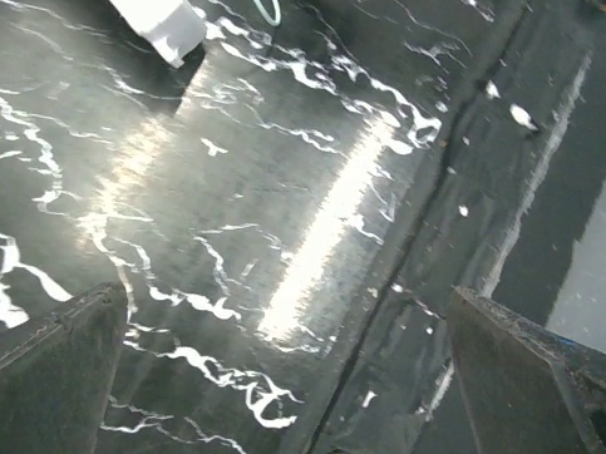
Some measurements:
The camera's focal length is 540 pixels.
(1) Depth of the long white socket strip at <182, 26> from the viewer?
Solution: 32.2 cm
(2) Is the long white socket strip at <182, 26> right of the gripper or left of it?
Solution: Left
